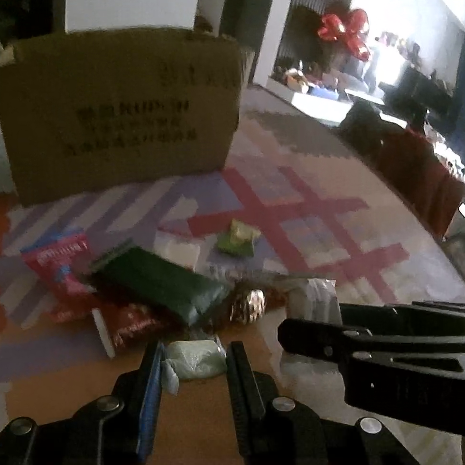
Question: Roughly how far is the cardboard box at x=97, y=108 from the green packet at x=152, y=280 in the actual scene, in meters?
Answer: 0.153 meters

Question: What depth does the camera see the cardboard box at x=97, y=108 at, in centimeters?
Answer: 20.6 centimeters

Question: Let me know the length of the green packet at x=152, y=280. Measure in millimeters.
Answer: 87 millimeters

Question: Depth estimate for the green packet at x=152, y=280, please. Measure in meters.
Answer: 0.192 meters

